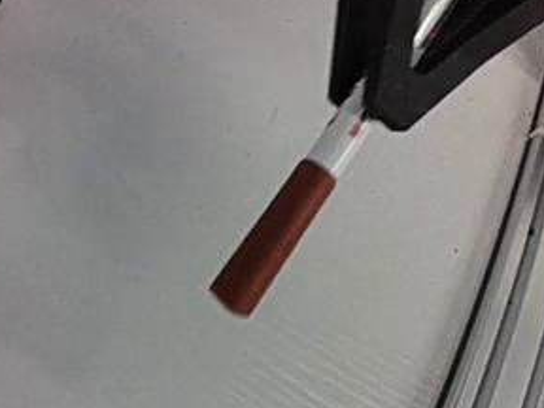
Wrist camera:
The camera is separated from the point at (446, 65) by 16.2 cm.
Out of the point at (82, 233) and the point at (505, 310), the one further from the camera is the point at (505, 310).
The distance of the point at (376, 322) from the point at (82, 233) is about 14.7 cm.
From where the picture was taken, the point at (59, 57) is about 31.6 cm away.
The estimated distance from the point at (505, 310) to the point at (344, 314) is 10.1 cm.
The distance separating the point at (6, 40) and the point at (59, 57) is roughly 3.0 cm.
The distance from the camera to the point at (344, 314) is 30.5 cm.
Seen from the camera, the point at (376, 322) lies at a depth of 31.0 cm.
